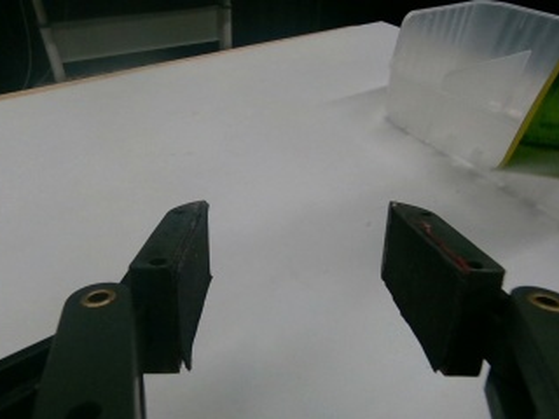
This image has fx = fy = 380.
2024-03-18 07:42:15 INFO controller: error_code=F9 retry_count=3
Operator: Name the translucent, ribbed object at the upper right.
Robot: A clear plastic container.
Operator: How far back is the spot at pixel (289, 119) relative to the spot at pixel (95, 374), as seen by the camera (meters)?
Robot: 0.320 meters
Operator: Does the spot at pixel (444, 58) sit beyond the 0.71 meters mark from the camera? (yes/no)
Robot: no
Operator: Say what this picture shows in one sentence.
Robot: A robot gripper's two dark jaws are held open over a white tabletop, with a clear plastic container lying near the upper right.
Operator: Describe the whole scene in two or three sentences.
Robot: Two dark gripper jaws reach in from the bottom corners over a mostly bare white surface. A translucent plastic container with a yellow and green part sits at the upper right. Beyond the table's edge the background is dark, with a pale panel between light-coloured posts at the upper left.
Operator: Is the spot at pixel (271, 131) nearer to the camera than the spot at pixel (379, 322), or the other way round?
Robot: the spot at pixel (379, 322)
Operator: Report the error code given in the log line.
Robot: The error code is F9.
